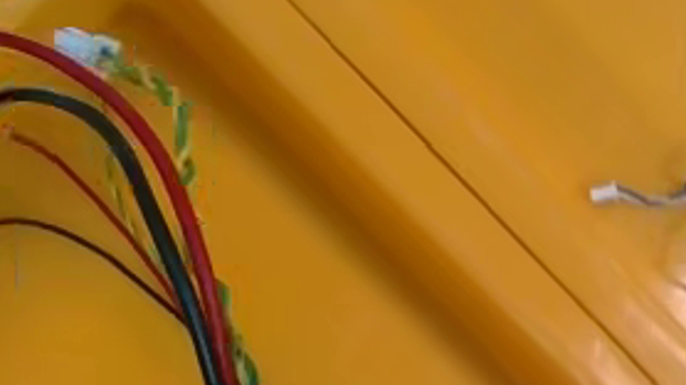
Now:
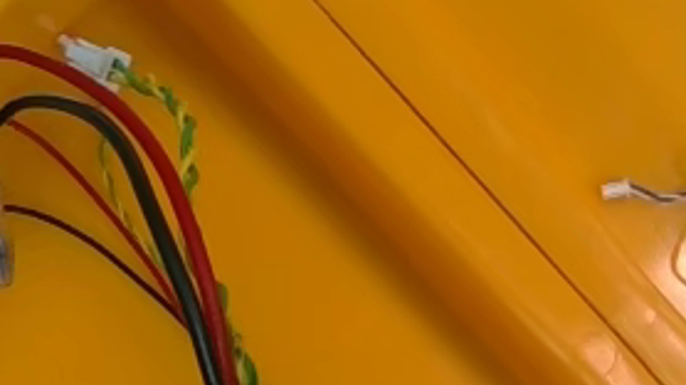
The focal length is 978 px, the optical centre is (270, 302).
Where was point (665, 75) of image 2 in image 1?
[649, 83]
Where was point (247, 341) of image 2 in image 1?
[249, 342]
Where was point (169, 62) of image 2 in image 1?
[174, 81]
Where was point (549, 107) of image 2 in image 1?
[537, 116]
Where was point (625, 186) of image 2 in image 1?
[613, 189]
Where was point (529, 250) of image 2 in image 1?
[514, 246]
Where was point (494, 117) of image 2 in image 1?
[477, 121]
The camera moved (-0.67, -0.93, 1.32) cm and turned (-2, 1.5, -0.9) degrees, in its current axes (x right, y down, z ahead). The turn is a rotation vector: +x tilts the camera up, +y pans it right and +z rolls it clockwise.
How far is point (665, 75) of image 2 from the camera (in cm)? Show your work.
Same point in image 1: (649, 83)
Lens distortion: small
Corrected for the turn = (649, 83) rotated by (2, -1.5, 0.9) degrees = (626, 55)
Disparity in x = 626 - 665 = -39 px
Pixels from centre = 626 - 270 = 356 px
Depth = (focal length * move right - pixels from centre * move ahead) / disparity = (978 * (-0.67) - 356 * 1.32) / (-39) = (-655.26 - 469.92) / (-39) = -1125.18 / (-39) = 28.9 cm
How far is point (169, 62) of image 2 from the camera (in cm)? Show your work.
Same point in image 1: (174, 81)
Lens distortion: small
Corrected for the turn = (174, 81) rotated by (2, -1.5, 0.9) degrees = (151, 42)
Disparity in y = 42 - 62 = -20 px
Pixels from centre = 42 - 302 = -260 px
Depth = (focal length * move down - pixels from centre * move ahead) / disparity = (978 * (-0.93) - (-260) * 1.32) / (-20) = (-909.54 - (-343.2)) / (-20) = -566.34 / (-20) = 28.3 cm
